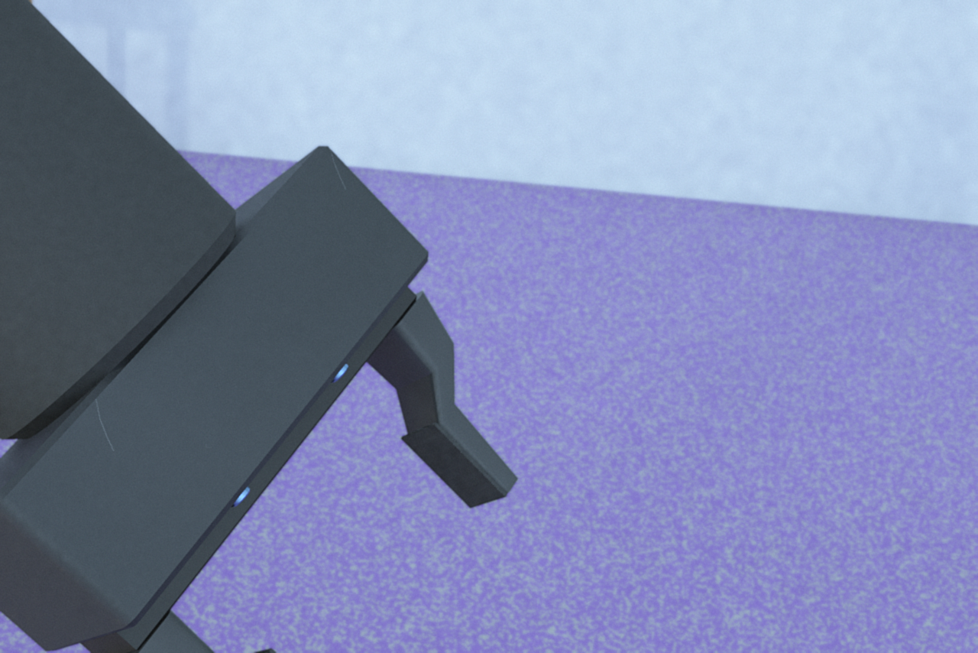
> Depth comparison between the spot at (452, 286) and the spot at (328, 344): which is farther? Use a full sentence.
Of the spot at (452, 286) and the spot at (328, 344), the one with the larger depth is the spot at (452, 286).
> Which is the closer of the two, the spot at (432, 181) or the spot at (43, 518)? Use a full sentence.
In the comparison between the spot at (432, 181) and the spot at (43, 518), the closer to the camera is the spot at (43, 518).
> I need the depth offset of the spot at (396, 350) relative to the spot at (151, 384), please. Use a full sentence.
Depth-wise, the spot at (396, 350) exceeds the spot at (151, 384) by 5.4 centimetres.
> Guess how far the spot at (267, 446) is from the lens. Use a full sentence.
The camera depth at the spot at (267, 446) is 28.8 centimetres.
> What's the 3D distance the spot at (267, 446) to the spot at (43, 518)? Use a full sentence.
The spot at (267, 446) and the spot at (43, 518) sit about 4.5 centimetres from each other.
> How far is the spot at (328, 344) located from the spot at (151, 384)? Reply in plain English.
Straight-line distance, the spot at (328, 344) to the spot at (151, 384): 3.8 centimetres.
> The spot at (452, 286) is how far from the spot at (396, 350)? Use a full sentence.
As the crow flies, the spot at (396, 350) to the spot at (452, 286) is 214.7 centimetres.
